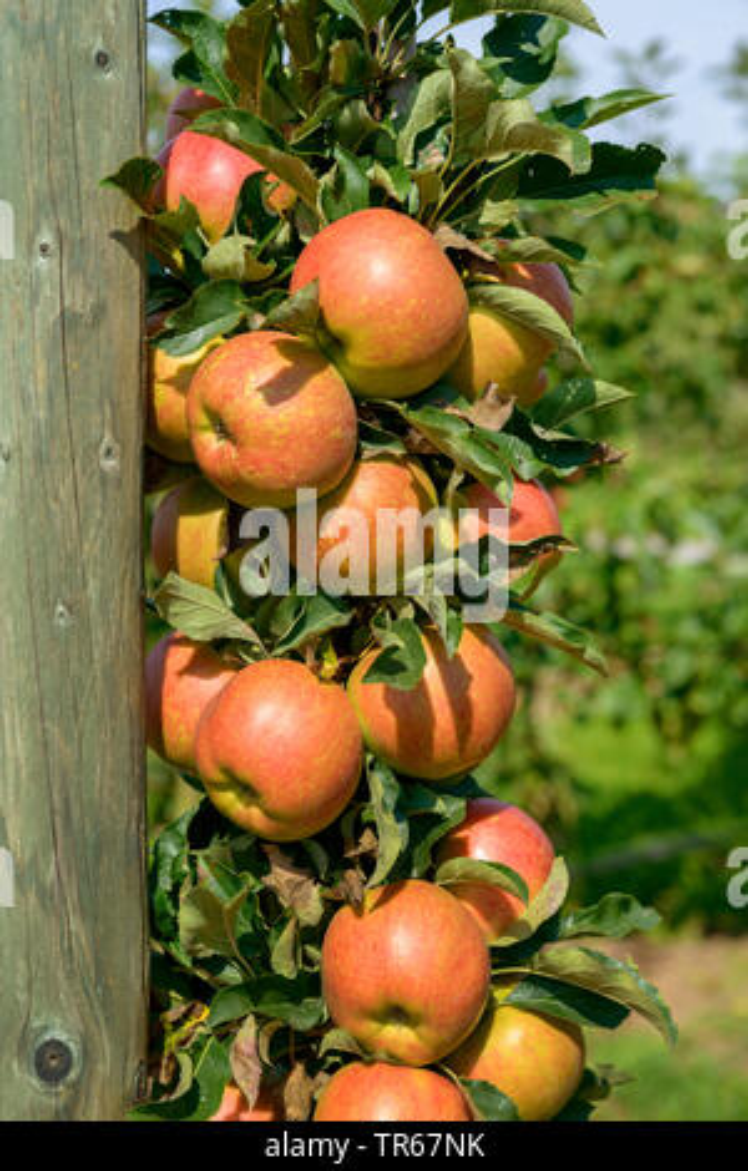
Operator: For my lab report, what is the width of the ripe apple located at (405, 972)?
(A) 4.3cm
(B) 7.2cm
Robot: (B)
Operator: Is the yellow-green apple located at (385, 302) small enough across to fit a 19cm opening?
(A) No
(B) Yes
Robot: (B)
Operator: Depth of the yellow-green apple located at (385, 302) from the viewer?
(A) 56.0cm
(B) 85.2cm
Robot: (B)
